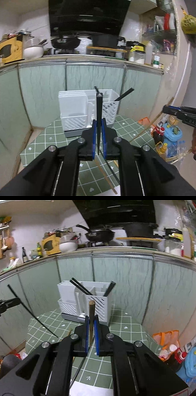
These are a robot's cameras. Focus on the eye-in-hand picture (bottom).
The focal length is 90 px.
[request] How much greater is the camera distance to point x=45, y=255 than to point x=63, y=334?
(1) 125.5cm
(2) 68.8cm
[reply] (2)
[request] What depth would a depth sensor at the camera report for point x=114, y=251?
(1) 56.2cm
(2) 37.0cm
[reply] (1)
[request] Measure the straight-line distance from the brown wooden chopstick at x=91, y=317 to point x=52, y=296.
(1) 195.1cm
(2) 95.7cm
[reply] (2)
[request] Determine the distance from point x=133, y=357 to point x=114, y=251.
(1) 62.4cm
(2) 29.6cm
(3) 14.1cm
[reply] (1)
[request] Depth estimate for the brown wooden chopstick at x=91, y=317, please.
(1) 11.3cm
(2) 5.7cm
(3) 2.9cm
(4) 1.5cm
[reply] (1)
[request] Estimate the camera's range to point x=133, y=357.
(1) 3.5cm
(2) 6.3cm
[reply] (2)
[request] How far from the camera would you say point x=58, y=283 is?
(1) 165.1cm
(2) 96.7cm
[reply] (2)
